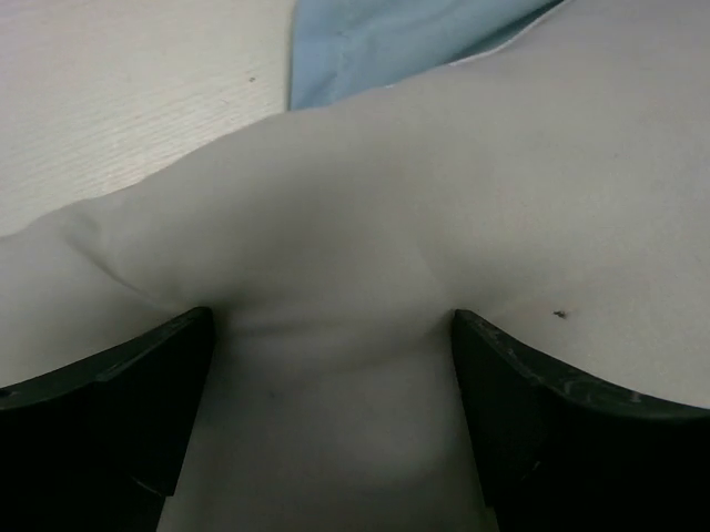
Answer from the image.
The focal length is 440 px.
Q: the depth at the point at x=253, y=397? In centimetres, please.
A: 14.7 centimetres.
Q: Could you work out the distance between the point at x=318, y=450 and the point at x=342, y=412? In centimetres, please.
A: 1.4 centimetres.
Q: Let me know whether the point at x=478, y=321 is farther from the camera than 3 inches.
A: Yes.
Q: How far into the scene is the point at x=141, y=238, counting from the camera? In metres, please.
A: 0.150 metres.
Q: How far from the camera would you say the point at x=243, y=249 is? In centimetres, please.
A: 14.9 centimetres.
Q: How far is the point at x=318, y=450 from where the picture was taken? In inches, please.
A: 5.6 inches.
